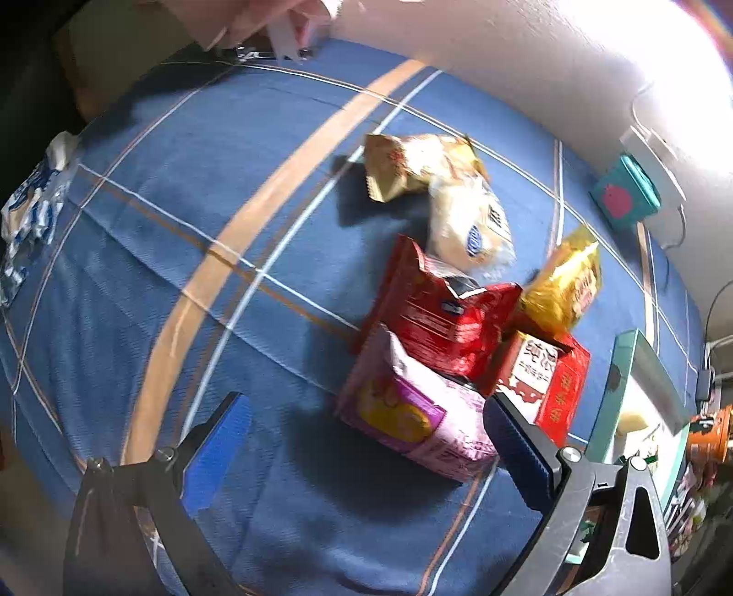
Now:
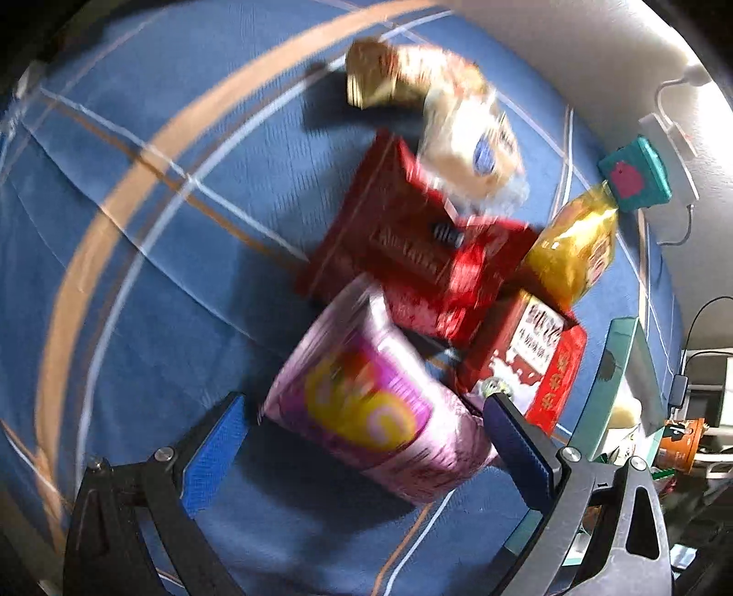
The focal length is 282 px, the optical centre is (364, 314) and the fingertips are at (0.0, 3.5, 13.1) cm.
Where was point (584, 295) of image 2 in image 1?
[578, 323]
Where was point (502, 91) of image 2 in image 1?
[496, 149]
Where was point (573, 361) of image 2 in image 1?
[577, 379]
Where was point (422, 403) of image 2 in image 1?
[435, 408]
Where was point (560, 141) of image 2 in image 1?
[551, 182]
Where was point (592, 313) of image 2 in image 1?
[591, 335]
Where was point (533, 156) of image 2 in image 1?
[527, 207]
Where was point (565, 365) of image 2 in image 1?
[569, 383]
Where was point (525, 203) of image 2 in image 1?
[516, 261]
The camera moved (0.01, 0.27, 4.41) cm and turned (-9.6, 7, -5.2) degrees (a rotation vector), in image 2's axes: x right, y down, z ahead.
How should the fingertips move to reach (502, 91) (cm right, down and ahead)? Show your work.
In image 1: (496, 149)
Lens distortion: too large to triangulate
Depth by eye ≈ 15.7 cm
Right of the camera ≈ 11.5 cm
Down from the camera ≈ -18.5 cm
Offset = (right, down, depth) - fingertips = (11.5, -18.5, 15.7) - (0.0, 3.5, 13.1) = (11.5, -22.0, 2.6) cm
Is that point where the fingertips would close? no
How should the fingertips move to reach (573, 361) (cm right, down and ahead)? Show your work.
In image 1: (577, 379)
Lens distortion: too large to triangulate
Depth by eye ≈ 14.0 cm
Right of the camera ≈ 13.2 cm
Down from the camera ≈ 3.0 cm
Offset = (right, down, depth) - fingertips = (13.2, 3.0, 14.0) - (0.0, 3.5, 13.1) = (13.2, -0.5, 0.9) cm
Is that point where the fingertips would close? no
